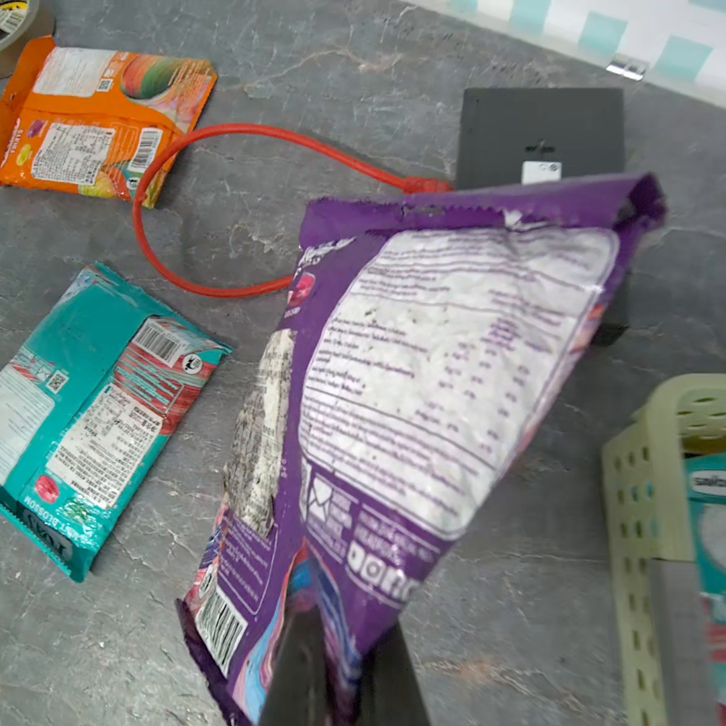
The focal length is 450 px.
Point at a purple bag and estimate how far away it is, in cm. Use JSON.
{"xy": [450, 292], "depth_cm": 9.3}
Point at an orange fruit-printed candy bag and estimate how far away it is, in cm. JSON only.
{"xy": [91, 110], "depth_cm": 36.3}
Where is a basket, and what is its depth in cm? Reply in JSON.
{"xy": [705, 412], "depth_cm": 19.6}
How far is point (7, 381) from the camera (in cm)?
29.8
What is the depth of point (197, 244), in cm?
33.4
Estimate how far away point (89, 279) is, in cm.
32.1
